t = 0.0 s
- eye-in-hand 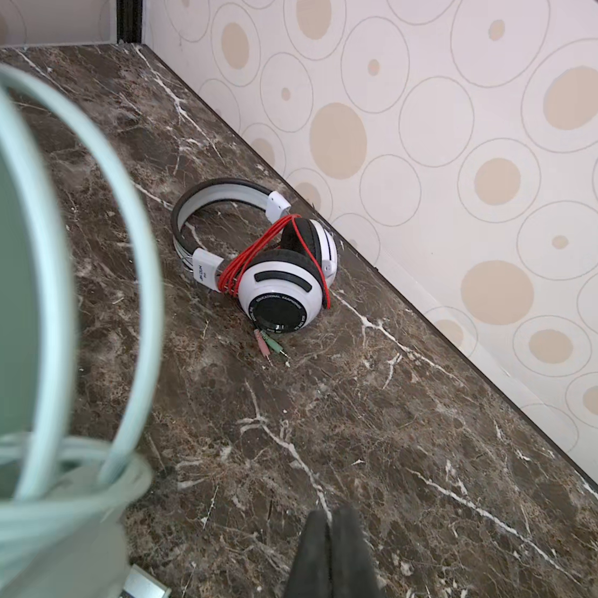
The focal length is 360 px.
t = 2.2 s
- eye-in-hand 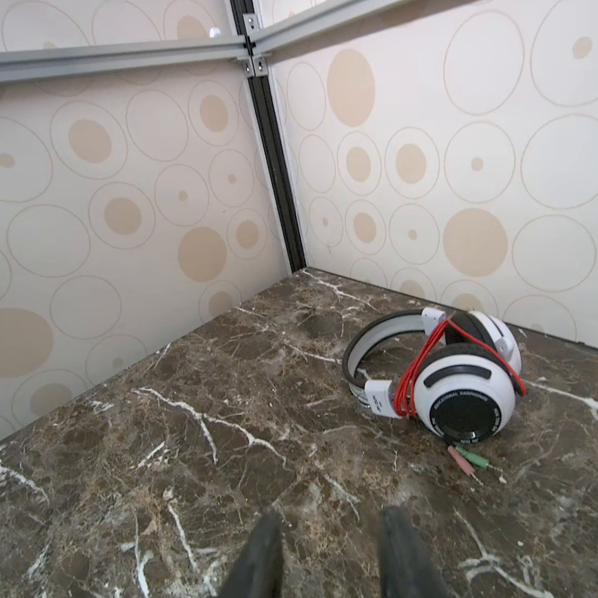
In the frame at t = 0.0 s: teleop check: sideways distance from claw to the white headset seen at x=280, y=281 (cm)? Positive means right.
-5.1
